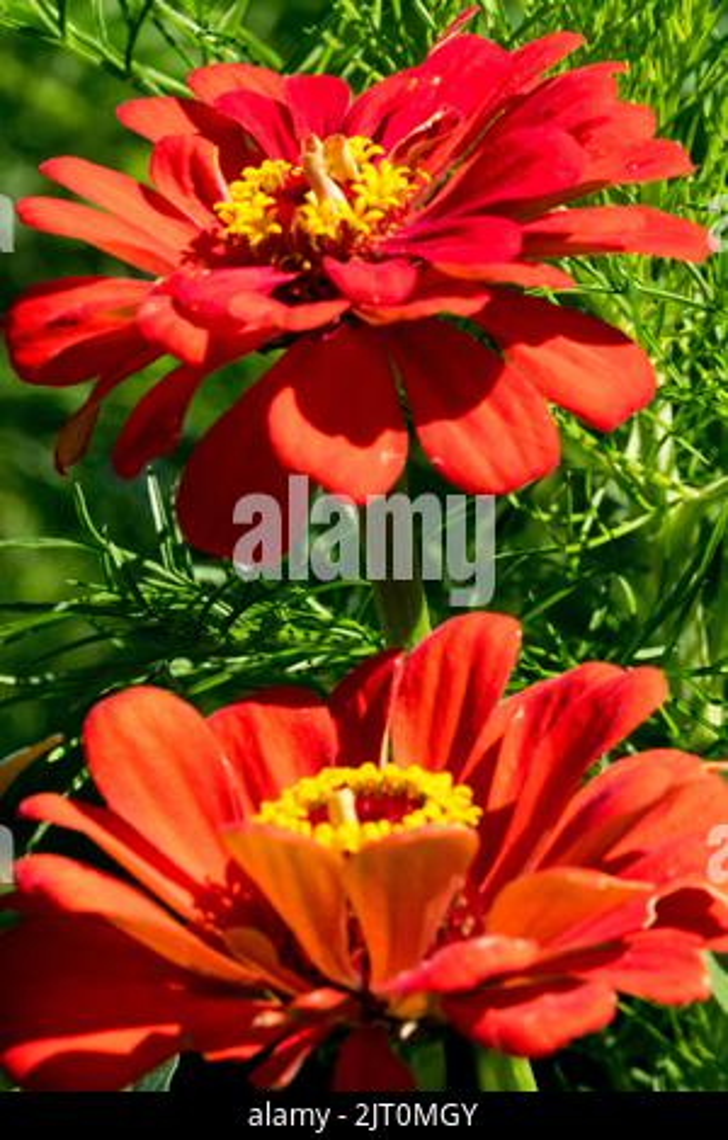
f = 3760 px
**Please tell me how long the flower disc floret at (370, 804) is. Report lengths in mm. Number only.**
25

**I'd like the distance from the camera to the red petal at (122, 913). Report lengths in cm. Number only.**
39.2

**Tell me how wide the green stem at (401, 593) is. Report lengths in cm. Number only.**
0.6

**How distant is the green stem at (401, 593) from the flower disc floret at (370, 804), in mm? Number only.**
32

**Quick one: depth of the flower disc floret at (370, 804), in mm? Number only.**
437

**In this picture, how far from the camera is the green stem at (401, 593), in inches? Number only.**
18.0

